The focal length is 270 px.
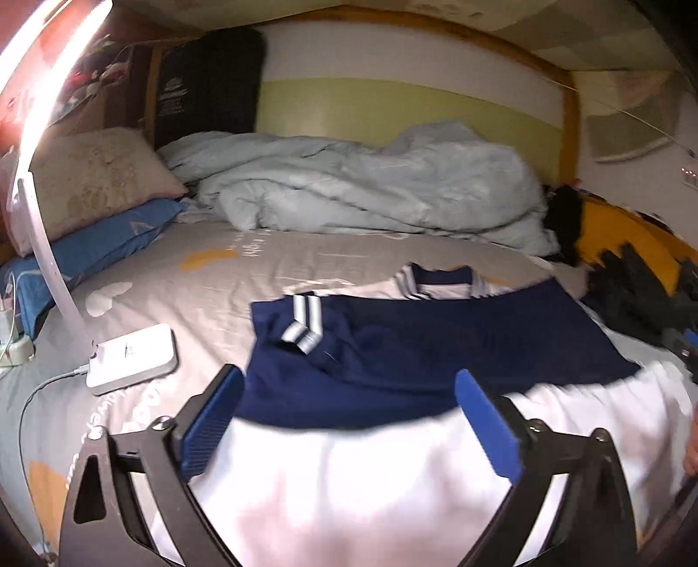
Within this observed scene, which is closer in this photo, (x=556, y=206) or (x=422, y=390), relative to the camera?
(x=422, y=390)

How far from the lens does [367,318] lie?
349 mm

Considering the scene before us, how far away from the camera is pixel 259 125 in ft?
3.007

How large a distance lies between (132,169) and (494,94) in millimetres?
1405

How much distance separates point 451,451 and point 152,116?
1.459m

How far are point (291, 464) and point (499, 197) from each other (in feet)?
2.567

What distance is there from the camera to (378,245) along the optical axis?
2.087 ft

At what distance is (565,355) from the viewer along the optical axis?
9.82 inches

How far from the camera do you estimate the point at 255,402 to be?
0.181m

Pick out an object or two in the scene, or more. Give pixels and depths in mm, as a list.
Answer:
- striped cuff (304, 326): 291 mm
- bed (209, 296): 388 mm

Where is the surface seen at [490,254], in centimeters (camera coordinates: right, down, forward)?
(38.9, -9.2, 64.7)

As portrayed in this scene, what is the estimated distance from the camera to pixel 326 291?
430mm

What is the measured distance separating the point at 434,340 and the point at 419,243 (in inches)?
15.58

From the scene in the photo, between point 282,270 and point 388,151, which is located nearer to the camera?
point 282,270

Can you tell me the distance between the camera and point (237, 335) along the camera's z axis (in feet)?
1.031

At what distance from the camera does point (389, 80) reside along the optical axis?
824 millimetres

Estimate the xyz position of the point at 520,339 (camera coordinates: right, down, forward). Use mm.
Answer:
(231, 68, 296)

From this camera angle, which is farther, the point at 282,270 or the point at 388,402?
the point at 282,270
